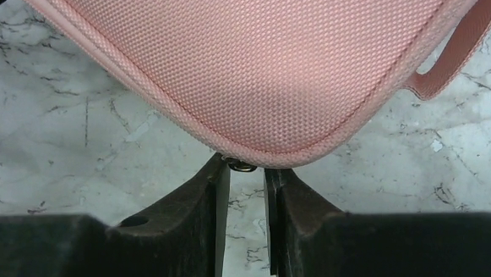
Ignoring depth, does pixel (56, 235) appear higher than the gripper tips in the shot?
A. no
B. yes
A
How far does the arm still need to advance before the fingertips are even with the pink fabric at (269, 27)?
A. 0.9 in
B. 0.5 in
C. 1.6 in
B
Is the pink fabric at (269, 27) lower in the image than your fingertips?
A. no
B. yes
A
